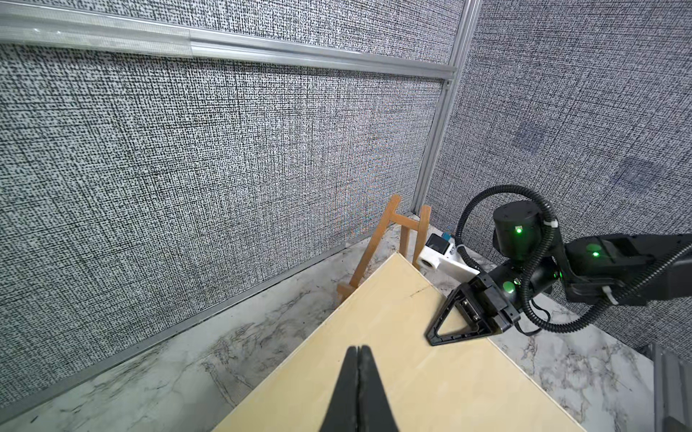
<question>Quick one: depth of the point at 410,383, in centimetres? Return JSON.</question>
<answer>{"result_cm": 27.3}</answer>
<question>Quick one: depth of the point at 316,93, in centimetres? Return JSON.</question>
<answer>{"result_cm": 50.4}</answer>
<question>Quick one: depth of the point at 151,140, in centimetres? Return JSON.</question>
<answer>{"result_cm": 36.3}</answer>
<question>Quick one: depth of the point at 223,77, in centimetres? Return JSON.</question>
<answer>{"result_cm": 38.7}</answer>
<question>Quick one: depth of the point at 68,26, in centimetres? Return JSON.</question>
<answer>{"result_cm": 25.3}</answer>
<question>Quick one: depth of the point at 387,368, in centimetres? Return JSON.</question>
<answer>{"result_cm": 27.9}</answer>
